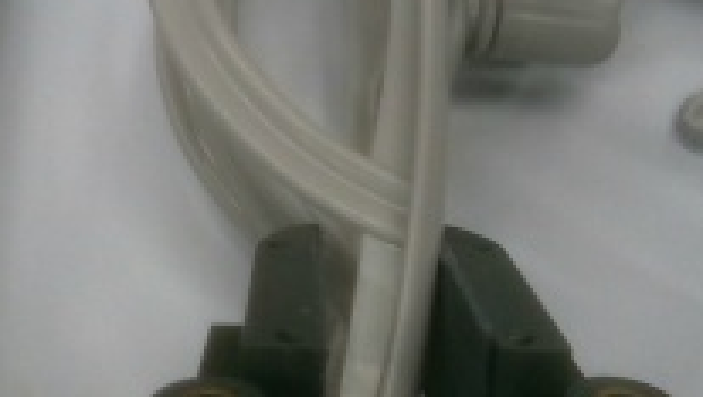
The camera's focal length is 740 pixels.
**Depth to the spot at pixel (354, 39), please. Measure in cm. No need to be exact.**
around 16 cm

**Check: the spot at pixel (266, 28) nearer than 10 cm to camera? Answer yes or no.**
no

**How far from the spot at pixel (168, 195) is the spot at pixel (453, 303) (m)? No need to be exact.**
around 0.08 m

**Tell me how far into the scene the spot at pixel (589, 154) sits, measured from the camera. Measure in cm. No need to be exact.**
around 15 cm

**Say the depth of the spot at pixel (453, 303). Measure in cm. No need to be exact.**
around 9 cm

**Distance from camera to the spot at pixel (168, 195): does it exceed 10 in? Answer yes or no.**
no

